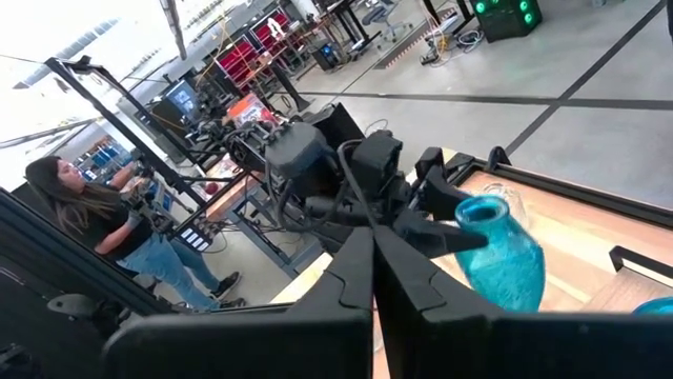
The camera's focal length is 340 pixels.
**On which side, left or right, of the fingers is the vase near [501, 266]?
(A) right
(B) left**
A

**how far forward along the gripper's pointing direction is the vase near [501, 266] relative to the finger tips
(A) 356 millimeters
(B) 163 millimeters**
B

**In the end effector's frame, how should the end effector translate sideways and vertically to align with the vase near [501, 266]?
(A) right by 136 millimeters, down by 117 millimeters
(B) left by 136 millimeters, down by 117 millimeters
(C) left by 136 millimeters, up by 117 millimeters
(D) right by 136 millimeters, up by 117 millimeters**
A

